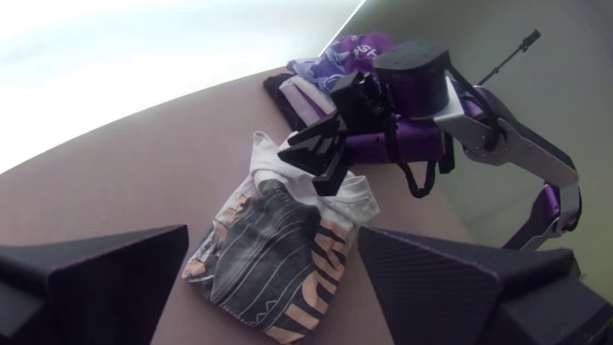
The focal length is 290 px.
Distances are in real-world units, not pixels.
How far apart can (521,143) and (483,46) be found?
1516mm

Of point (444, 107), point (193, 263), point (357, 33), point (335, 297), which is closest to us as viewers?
point (444, 107)

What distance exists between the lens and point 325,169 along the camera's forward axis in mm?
307

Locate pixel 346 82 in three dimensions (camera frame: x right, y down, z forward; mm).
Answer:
(41, -90, 280)

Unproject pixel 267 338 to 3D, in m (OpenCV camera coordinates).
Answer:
(-0.045, 0.217, 0.331)

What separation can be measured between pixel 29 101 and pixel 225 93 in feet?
1.15

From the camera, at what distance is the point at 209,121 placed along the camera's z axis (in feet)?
1.48

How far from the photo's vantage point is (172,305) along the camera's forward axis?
0.943 feet

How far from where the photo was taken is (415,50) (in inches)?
9.38

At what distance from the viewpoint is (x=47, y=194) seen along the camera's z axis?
249 mm

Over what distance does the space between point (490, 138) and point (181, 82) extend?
0.56 meters

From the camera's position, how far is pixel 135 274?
0.07m

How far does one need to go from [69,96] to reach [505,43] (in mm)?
1836

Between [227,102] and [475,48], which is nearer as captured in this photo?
[227,102]

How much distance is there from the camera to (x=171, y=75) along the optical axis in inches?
20.28

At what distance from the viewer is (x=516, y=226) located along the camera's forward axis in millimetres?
1422

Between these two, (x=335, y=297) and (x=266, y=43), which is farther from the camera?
(x=266, y=43)

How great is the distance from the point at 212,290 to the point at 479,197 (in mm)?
1750

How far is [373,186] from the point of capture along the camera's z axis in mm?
608

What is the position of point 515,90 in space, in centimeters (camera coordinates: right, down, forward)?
(110.0, -40.2, 117.2)

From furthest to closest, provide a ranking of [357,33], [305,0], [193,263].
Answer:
[357,33], [305,0], [193,263]

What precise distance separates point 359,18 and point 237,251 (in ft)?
3.30

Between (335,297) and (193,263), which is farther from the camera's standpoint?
(335,297)
